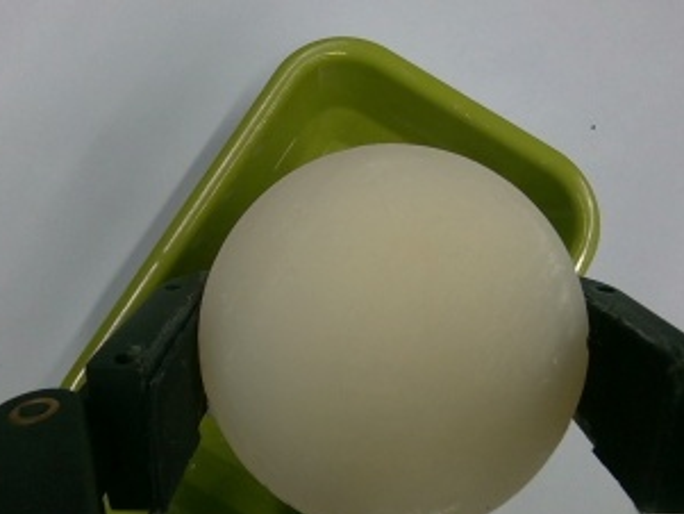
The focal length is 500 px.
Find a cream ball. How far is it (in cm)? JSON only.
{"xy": [394, 326], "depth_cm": 7.3}
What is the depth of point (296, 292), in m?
0.074
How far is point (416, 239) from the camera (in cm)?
7.4
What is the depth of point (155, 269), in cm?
11.6
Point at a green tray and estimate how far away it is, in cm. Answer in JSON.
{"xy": [346, 96], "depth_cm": 14.1}
